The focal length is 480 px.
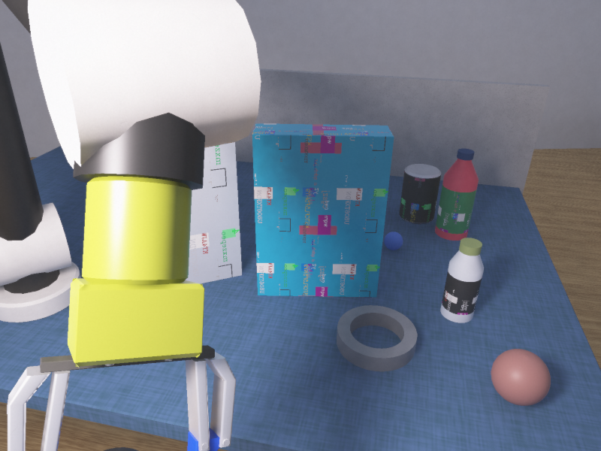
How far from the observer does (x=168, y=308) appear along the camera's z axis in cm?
29.0

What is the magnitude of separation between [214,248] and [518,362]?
473 millimetres

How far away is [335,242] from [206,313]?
8.95 inches

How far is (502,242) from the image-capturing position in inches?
37.28

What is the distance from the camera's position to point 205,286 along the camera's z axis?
802 millimetres

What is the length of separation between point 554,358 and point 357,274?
29.8cm

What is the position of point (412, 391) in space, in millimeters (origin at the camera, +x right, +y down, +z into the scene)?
(142, 211, 608)

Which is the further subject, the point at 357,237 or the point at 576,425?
the point at 357,237

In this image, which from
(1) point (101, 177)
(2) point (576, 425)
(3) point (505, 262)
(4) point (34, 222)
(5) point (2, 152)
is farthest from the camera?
(3) point (505, 262)

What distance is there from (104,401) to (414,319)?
44.5 cm

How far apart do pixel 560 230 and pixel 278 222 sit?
2.070 meters

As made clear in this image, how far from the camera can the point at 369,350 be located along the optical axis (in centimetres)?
63.8

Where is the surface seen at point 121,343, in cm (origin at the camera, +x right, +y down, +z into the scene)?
(-10.3, 6.8, 27.6)

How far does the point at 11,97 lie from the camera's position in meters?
0.609

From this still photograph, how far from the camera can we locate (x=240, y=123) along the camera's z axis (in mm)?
318

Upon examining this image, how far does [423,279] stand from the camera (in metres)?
0.830

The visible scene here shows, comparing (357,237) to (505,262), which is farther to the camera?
(505,262)

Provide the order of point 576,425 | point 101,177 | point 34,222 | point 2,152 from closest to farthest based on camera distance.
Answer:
point 101,177, point 576,425, point 2,152, point 34,222

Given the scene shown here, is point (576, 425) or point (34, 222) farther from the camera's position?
point (34, 222)

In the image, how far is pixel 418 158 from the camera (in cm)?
120.9

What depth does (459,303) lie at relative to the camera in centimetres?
71.3

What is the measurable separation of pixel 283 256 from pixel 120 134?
19.29 inches

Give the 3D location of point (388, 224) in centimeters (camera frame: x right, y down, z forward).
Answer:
(18.4, -0.2, 100.7)
